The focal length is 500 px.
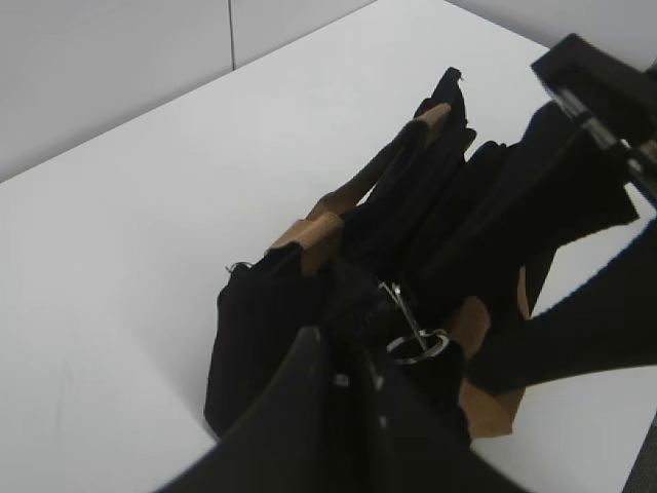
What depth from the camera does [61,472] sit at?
1.106 ft

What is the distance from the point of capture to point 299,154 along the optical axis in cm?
56.4

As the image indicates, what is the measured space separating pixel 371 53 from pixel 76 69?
382mm

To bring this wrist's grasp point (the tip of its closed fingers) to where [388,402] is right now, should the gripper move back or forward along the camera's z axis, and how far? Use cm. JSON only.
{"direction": "back", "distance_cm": 3.6}

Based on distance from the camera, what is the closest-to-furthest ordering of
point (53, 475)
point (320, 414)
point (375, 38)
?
point (320, 414), point (53, 475), point (375, 38)

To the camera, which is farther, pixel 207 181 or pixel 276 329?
pixel 207 181

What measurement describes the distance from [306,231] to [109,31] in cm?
38.2

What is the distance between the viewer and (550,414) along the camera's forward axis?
1.268ft

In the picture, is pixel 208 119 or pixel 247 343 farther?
pixel 208 119

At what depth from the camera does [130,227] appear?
1.574ft

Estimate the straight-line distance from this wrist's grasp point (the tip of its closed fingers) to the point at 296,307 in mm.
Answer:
114

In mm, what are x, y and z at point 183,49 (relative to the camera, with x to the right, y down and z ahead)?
(-169, -209, 591)

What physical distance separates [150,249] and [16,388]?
0.150 meters

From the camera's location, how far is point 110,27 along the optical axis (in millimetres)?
506

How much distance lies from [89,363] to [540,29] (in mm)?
782

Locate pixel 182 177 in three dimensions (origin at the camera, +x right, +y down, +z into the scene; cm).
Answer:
(-15.3, -5.5, 53.0)

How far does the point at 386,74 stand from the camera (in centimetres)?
68.0

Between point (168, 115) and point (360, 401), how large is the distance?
22.27 inches

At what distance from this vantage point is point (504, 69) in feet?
2.312

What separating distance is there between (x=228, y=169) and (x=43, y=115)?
0.187 metres

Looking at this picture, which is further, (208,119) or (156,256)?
(208,119)

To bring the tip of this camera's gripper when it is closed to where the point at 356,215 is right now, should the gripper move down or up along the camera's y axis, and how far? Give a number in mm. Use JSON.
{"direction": "up", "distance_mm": 39}

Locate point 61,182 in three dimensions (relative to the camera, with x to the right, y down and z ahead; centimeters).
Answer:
(-27.0, -4.8, 51.3)

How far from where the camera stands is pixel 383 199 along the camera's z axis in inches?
10.76

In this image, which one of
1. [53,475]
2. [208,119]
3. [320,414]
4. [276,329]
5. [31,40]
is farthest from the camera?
[208,119]

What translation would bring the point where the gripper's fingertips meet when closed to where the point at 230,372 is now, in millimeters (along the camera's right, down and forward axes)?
(-56, 47, 158)

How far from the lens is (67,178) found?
1.696ft
